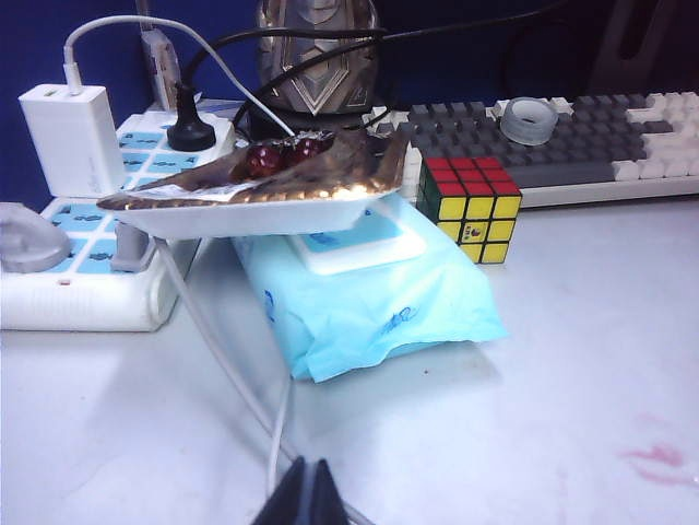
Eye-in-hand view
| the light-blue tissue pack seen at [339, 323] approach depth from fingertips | 13.6 cm. |
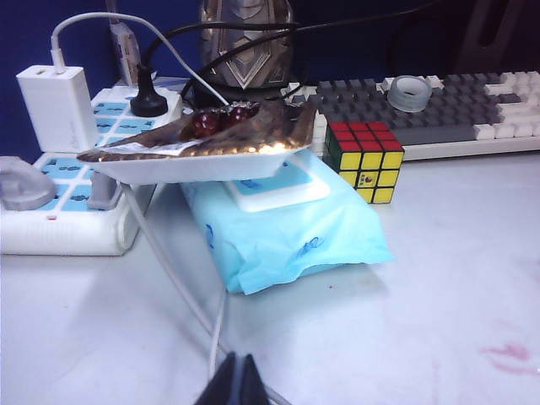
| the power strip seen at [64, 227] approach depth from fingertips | 16.2 cm. |
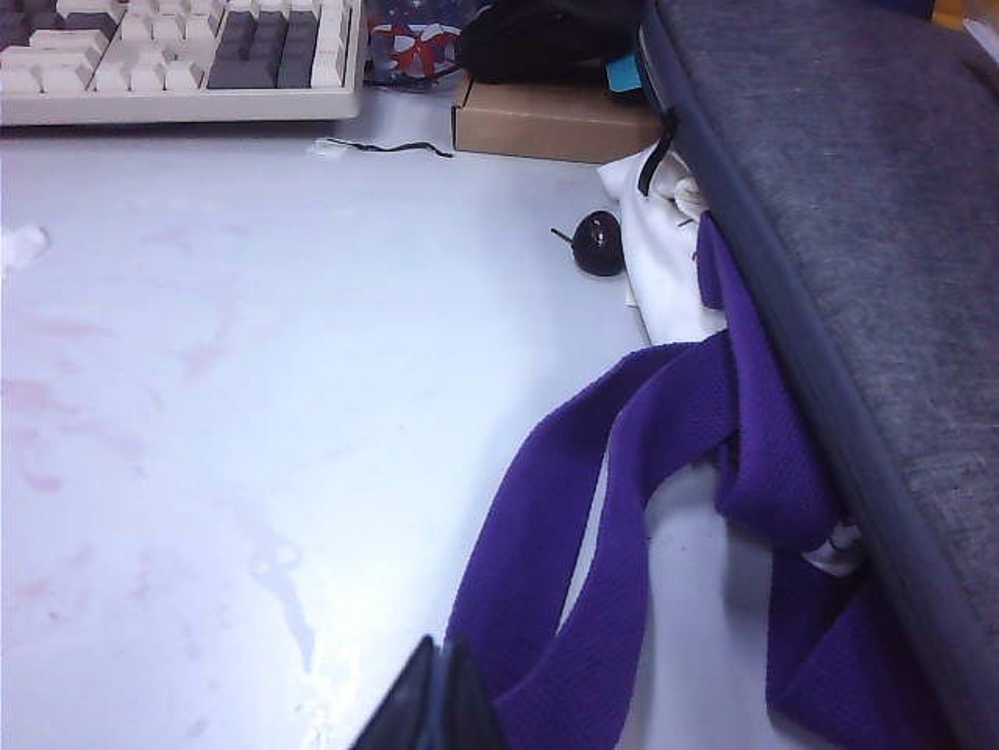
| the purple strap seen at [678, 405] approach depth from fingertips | 12.5 cm. |
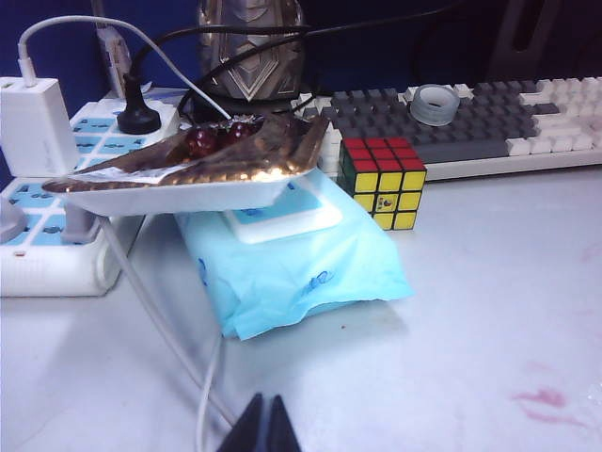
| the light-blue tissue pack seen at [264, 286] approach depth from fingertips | 12.9 cm. |
